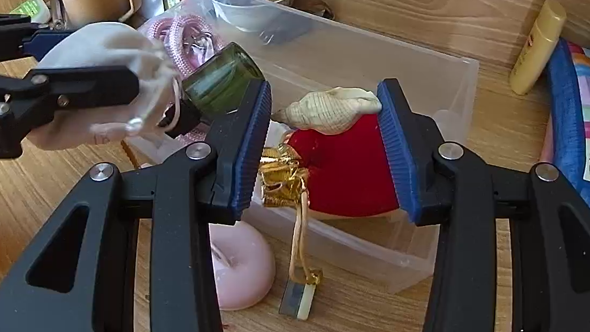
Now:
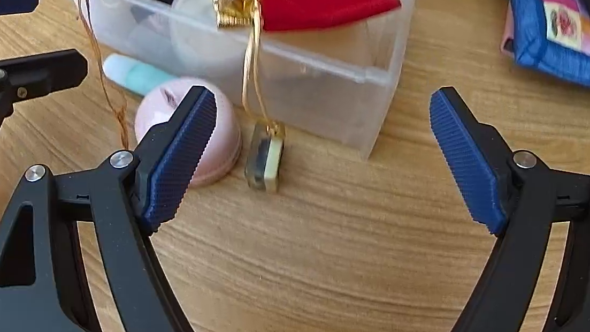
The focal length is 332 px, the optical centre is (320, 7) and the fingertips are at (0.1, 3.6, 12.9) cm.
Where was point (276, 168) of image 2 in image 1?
[309, 309]
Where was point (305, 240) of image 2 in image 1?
out of view
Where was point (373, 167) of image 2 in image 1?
[398, 301]
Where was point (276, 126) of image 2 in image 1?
[313, 275]
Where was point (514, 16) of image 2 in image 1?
[554, 146]
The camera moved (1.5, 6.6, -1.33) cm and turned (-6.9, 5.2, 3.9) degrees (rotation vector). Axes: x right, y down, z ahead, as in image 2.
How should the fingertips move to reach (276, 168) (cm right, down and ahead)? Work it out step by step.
Match in image 1: (309, 309)
Lens distortion: too large to triangulate
Depth by eye ≈ 15.6 cm
Right of the camera ≈ -2.3 cm
Down from the camera ≈ 8.3 cm
Offset = (right, down, depth) − fingertips = (-2.3, 8.3, 15.6) − (0.1, 3.6, 12.9) = (-2.4, 4.7, 2.7) cm
Would the fingertips close on that exact spot? no
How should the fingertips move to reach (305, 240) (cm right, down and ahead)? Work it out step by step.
Match in image 1: out of view, so can't triangulate
Depth by eye ≈ 14.3 cm
Right of the camera ≈ -0.8 cm
Down from the camera ≈ 12.2 cm
Offset = (right, down, depth) − fingertips = (-0.8, 12.2, 14.3) − (0.1, 3.6, 12.9) = (-0.9, 8.6, 1.4) cm
Would the fingertips close on that exact spot? no
